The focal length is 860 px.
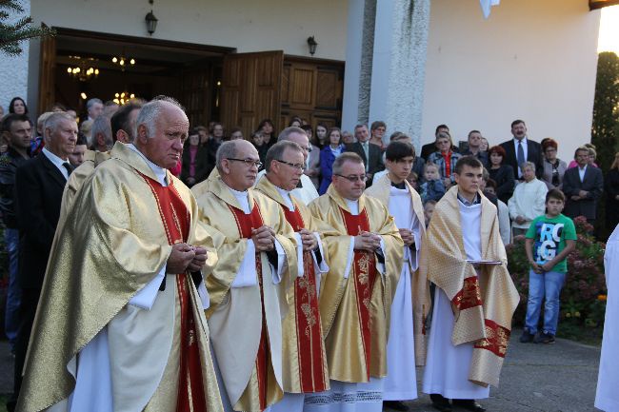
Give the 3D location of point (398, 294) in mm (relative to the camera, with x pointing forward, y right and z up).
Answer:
(7090, 730, -726)

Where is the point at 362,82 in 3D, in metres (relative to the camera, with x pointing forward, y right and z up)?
(14.44, 0.88, 2.07)

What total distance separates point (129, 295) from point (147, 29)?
11.3m

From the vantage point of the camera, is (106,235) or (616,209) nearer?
(106,235)

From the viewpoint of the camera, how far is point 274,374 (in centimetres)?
559

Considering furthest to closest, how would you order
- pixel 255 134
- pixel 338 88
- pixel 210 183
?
pixel 338 88 → pixel 255 134 → pixel 210 183

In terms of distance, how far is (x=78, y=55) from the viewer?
18672 mm

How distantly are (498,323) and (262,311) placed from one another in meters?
2.51

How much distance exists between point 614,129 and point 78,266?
62.4 feet

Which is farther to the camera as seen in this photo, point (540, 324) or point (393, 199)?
point (540, 324)

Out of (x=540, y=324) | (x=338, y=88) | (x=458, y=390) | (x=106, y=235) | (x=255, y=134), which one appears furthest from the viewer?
(x=338, y=88)

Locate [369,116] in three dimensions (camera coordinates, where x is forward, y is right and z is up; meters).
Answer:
(13.84, 0.97, 1.43)

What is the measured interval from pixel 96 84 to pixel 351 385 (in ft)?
62.2

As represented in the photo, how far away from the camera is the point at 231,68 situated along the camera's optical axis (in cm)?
1562

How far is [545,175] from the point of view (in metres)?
14.1

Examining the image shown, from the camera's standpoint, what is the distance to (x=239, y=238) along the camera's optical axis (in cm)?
558

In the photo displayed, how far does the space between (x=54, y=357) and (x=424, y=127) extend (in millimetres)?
12624

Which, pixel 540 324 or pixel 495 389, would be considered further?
pixel 540 324

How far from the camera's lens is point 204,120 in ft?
56.5

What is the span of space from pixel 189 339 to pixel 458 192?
351cm

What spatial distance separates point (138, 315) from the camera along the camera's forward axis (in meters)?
4.31

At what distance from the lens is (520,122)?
13812 mm

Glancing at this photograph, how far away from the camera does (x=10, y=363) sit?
24.2 feet
